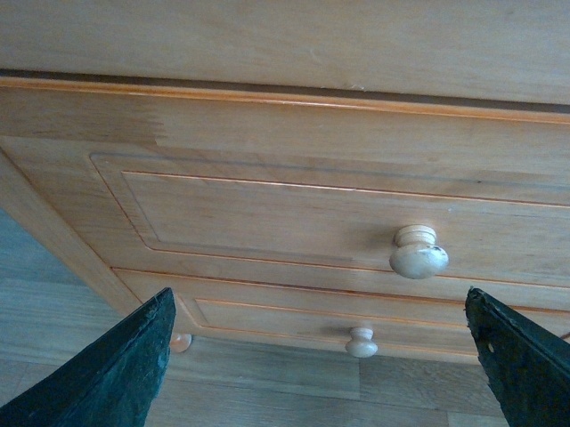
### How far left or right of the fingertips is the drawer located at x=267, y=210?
16 millimeters to the left.

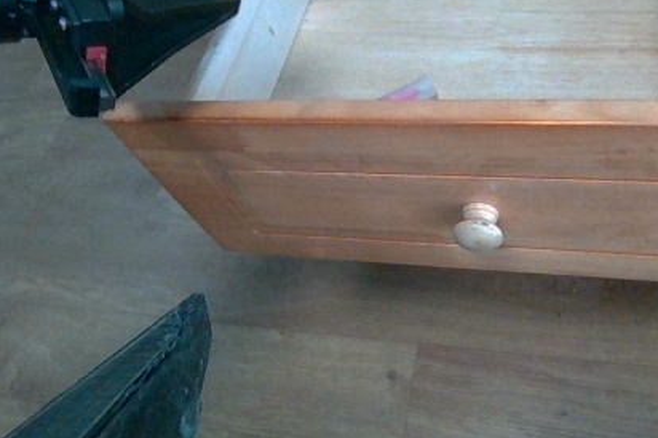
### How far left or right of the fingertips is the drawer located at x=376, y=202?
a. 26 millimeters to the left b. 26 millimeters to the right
a. 26 millimeters to the left

